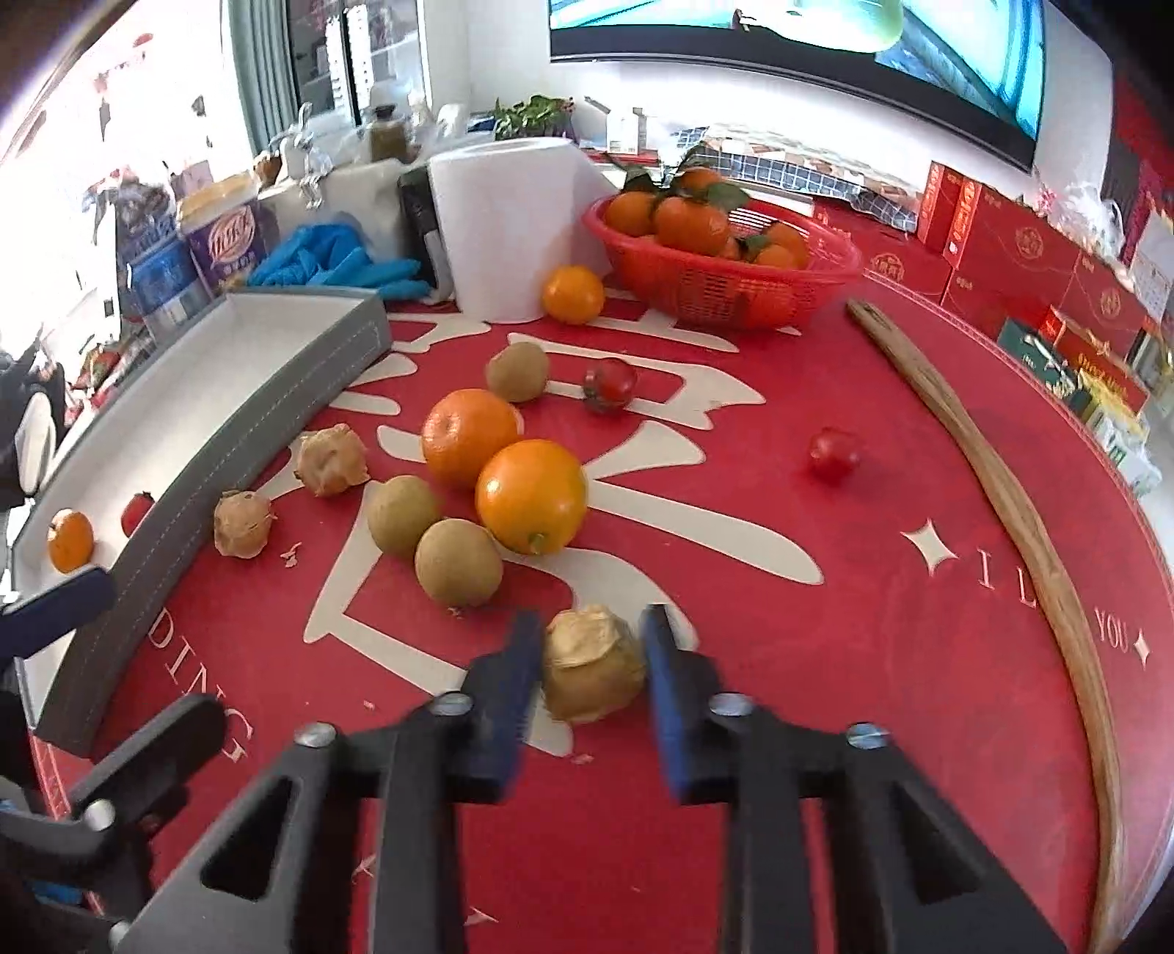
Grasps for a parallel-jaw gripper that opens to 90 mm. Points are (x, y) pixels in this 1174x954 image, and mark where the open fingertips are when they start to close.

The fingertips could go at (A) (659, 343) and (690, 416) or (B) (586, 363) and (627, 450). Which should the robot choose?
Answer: B

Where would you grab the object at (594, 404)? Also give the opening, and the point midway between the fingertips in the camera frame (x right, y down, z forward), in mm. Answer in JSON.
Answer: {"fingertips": [[572, 444], [638, 365]], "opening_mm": 59, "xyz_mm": [7, -42, 185]}

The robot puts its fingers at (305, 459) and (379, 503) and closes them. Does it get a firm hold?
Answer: Yes

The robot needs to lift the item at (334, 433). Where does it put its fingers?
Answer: [[278, 478], [410, 470]]

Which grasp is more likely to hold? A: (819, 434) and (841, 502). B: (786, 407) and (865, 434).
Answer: A

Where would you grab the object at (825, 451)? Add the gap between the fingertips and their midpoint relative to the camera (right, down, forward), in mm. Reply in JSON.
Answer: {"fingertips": [[825, 418], [836, 525]], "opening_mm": 60, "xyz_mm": [96, -14, 162]}

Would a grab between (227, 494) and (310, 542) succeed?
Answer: No

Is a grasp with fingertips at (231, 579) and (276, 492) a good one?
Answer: Yes

